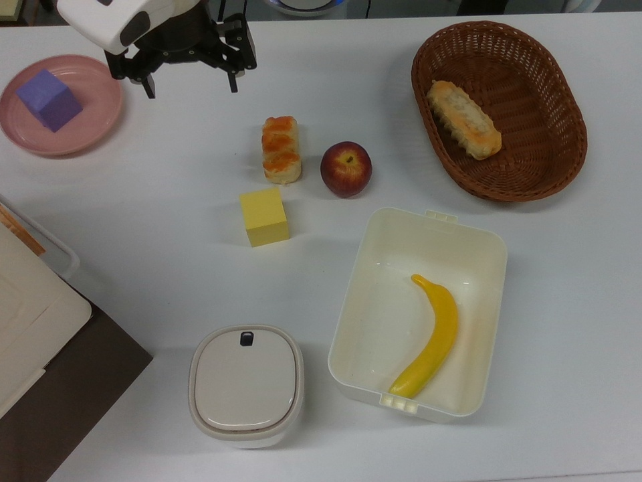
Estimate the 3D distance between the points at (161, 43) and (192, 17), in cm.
4.1
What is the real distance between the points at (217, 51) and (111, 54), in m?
0.105
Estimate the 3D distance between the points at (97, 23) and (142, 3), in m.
0.039
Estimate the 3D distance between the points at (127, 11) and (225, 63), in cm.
16.4
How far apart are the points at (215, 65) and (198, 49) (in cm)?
2.9
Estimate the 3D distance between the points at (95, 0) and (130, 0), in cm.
2.8
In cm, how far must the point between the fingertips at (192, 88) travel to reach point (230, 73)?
6.2
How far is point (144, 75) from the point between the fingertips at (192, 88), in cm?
6.5
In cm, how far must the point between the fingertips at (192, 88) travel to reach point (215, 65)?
7.2
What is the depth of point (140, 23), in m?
0.494
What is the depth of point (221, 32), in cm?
60.0
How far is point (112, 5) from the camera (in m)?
0.477
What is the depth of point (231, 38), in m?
0.609
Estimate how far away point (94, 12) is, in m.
0.478
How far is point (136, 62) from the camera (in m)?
0.637
